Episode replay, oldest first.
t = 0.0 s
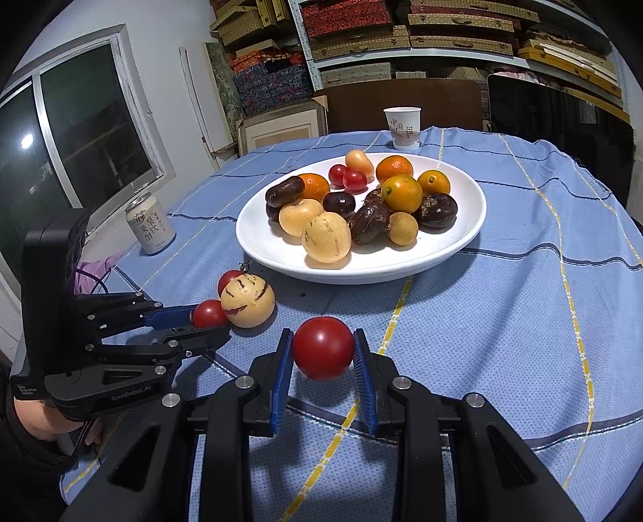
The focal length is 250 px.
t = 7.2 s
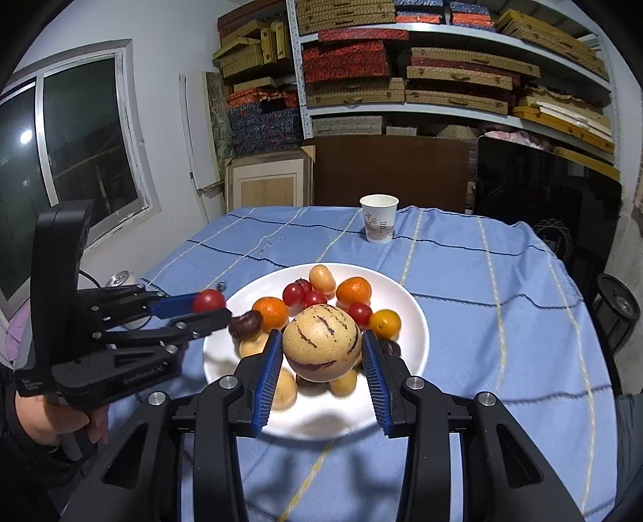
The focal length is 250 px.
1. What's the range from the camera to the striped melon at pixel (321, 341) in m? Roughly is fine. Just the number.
0.11
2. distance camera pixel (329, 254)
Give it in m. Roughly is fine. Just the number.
0.47
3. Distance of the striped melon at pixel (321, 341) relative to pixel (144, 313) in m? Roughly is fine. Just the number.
0.16
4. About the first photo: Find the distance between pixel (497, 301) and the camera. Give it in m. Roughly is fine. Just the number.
0.15
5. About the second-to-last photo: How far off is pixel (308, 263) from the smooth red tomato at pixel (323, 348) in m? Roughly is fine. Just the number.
0.11
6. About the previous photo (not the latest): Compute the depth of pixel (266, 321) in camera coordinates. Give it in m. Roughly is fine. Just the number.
0.19
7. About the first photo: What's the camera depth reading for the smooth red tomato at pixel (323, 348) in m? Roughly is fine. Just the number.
0.11
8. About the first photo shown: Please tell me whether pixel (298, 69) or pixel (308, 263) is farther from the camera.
pixel (298, 69)
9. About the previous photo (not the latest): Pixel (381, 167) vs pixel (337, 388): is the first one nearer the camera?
No.
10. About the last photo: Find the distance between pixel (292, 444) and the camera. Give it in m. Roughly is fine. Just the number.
0.19
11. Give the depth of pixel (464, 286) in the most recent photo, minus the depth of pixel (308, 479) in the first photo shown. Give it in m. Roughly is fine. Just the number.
0.25
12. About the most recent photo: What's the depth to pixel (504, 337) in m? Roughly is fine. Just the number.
0.24
